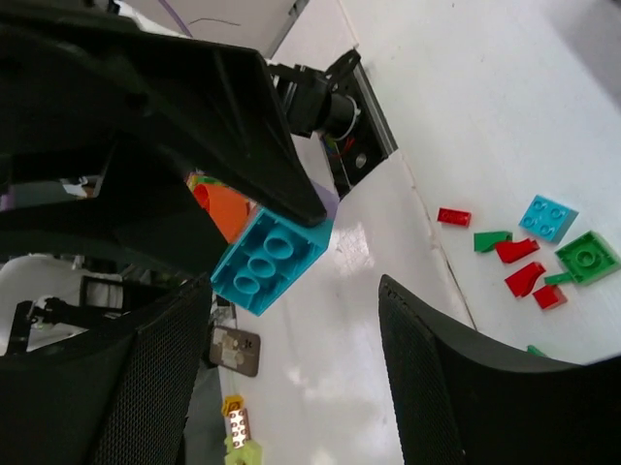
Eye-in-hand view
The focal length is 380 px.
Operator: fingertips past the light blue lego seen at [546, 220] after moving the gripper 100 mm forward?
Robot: Nope
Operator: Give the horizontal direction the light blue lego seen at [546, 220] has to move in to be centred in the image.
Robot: Left
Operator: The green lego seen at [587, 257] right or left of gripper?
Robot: Right
